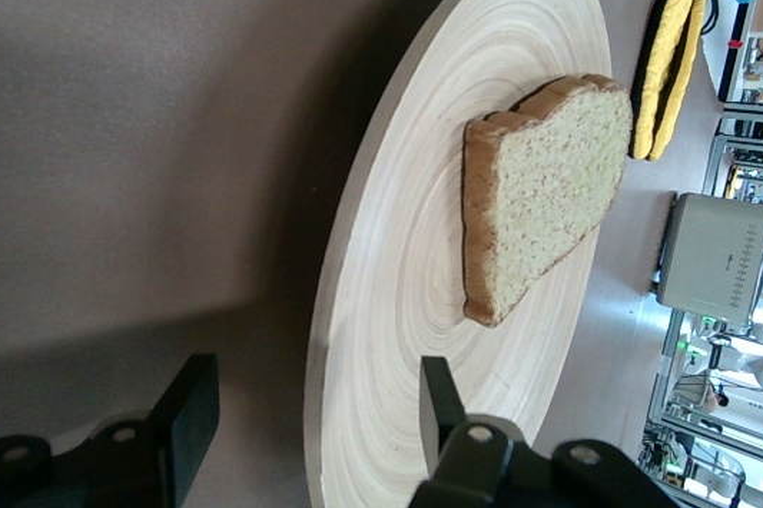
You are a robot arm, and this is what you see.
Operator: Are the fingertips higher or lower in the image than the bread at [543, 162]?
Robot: Lower
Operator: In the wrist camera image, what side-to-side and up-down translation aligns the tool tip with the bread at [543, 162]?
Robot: Right by 4.4 in and up by 2.6 in
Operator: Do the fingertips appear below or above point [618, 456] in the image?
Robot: Above
